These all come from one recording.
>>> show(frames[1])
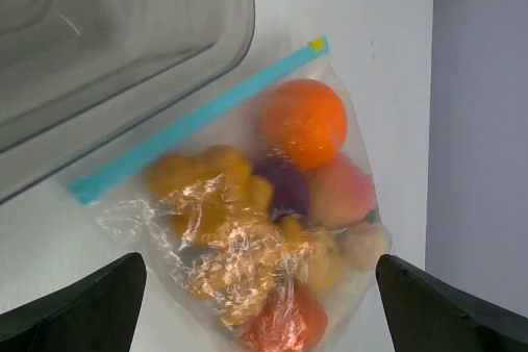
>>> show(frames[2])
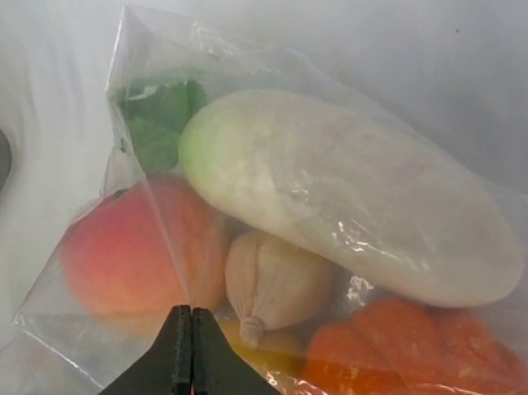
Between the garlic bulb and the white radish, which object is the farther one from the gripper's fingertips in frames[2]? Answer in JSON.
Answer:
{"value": "white radish"}
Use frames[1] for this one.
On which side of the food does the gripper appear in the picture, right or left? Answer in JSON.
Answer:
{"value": "left"}
